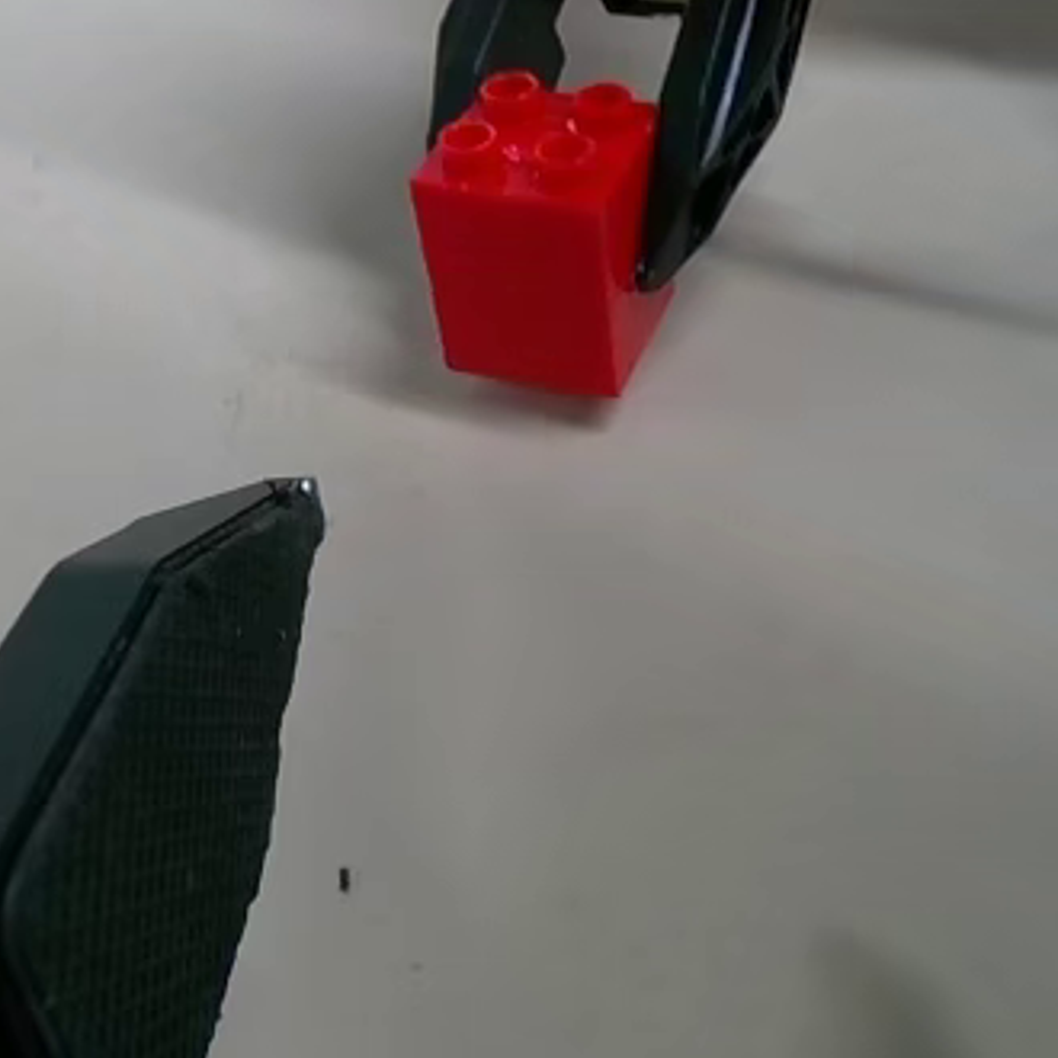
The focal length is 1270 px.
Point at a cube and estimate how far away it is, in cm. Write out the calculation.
Position in the image: (546, 238)
Opposite edges: (525, 74), (553, 393)
Apparent size = sqrt((553 - 525)^2 + (393 - 74)^2) = 320 px
True size: about 5.1 cm
Distance from the camera = focal length * true size / apparent size = 1270 * 5.1 / 320 = 20.2 cm
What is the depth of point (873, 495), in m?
0.203
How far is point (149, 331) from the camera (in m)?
0.240
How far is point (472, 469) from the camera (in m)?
0.210
